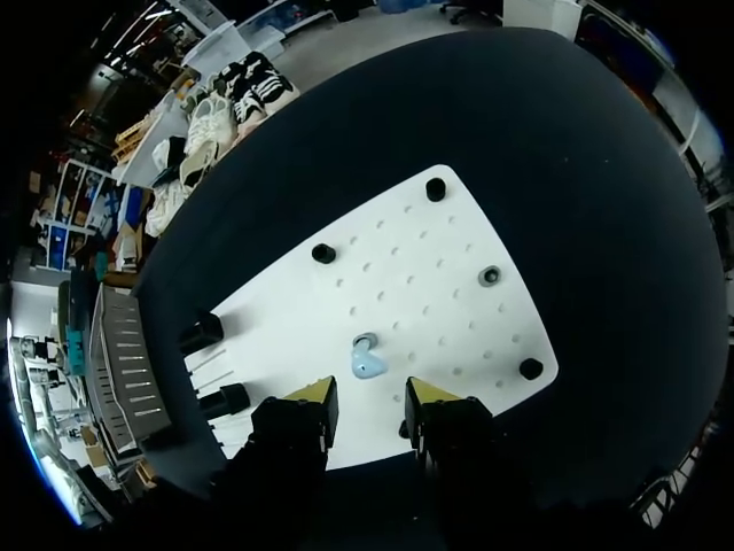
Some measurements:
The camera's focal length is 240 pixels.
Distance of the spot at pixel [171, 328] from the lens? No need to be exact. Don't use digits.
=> twenty-two centimetres
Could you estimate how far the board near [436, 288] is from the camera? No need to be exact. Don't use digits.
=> fourteen centimetres
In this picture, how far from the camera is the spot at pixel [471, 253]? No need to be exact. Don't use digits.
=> thirteen centimetres
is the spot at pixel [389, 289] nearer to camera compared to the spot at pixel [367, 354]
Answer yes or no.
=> no
